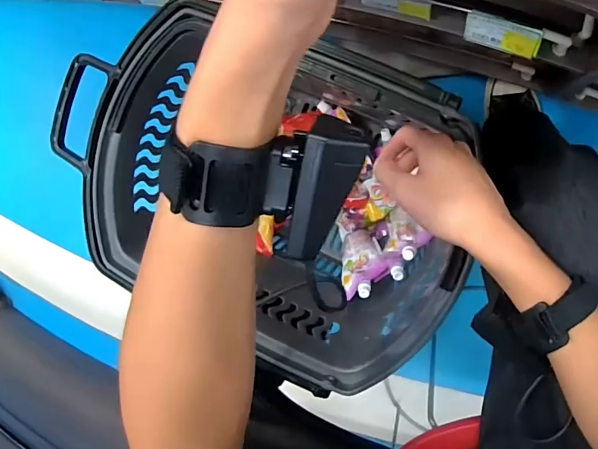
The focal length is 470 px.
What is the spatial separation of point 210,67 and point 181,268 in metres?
0.089

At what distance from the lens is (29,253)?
1045 millimetres

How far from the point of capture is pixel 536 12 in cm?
39.3

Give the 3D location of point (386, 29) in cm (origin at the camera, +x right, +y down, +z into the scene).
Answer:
(12.8, -30.8, 68.1)

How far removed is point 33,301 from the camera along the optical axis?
3.560ft

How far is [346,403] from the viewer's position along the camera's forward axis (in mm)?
919

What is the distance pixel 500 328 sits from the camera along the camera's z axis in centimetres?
32.4

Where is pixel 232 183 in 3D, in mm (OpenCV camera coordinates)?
(-29, -17, 197)

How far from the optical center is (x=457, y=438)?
1.520 ft

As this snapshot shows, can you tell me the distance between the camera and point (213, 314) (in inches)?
8.56

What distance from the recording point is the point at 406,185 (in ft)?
1.074

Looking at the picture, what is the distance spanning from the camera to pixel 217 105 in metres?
0.182

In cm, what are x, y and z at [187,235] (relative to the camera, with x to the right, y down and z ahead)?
(-5.2, 0.5, 21.0)
